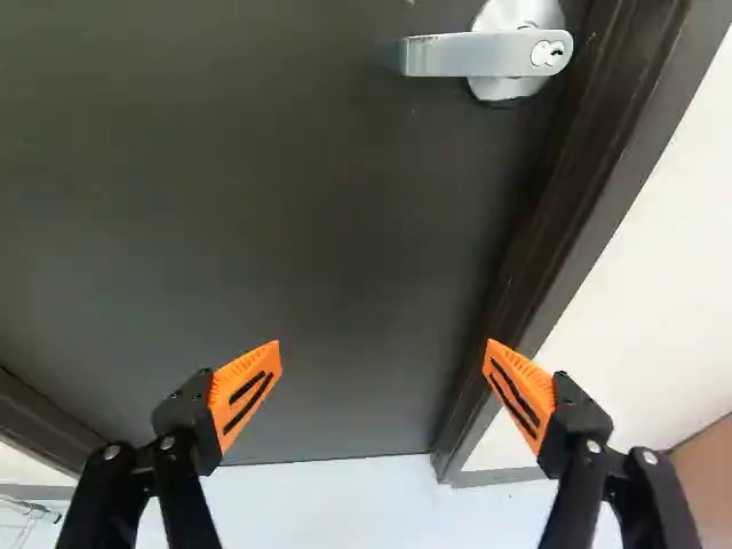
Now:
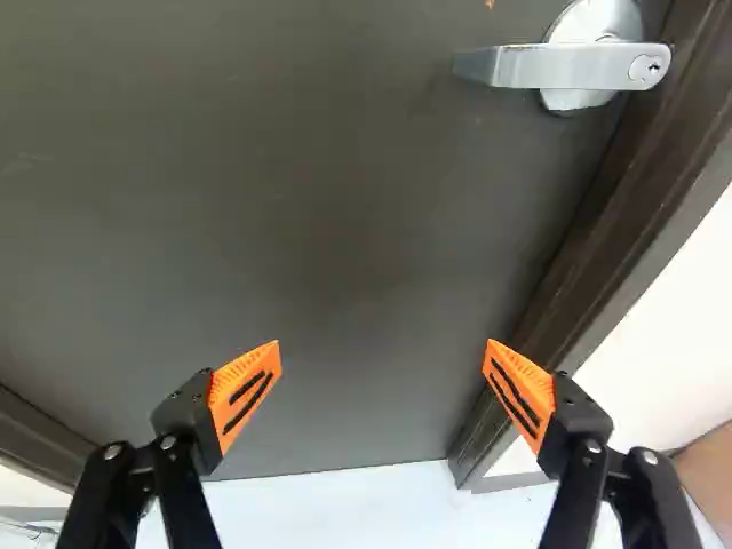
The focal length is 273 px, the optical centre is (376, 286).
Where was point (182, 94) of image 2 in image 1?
[138, 87]
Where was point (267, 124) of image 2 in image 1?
[216, 114]
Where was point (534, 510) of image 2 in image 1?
[518, 509]
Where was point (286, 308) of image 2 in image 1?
[252, 292]
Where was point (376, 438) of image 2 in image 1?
[356, 429]
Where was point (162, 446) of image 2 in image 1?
on the gripper
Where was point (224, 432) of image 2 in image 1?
on the gripper
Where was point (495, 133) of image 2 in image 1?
[433, 123]
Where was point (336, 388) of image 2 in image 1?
[310, 375]
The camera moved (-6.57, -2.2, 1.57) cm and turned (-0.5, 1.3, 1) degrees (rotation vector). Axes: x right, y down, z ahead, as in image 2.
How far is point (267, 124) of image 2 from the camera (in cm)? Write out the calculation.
In image 1: (216, 114)
Lens distortion: small
With the camera's turn undone = (216, 114) rotated by (0.5, -1.3, -1) degrees = (204, 111)
Shift in x = 204 - 267 = -63 px
Pixels from centre = 204 - 376 = -172 px
Depth = (focal length * move right - pixels from centre * move ahead) / shift = (273 * (-6.57) - (-172) * 1.57) / (-63) = (-1793.61 - (-270.04)) / (-63) = -1523.57 / (-63) = 24.2 cm
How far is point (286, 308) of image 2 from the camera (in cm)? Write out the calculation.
In image 1: (252, 292)
Lens distortion: small
With the camera's turn undone = (252, 292) rotated by (0.5, -1.3, -1) degrees = (245, 292)
Shift in x = 245 - 286 = -41 px
Pixels from centre = 245 - 376 = -131 px
Depth = (focal length * move right - pixels from centre * move ahead) / shift = (273 * (-6.57) - (-131) * 1.57) / (-41) = (-1793.61 - (-205.67)) / (-41) = -1587.94 / (-41) = 38.7 cm
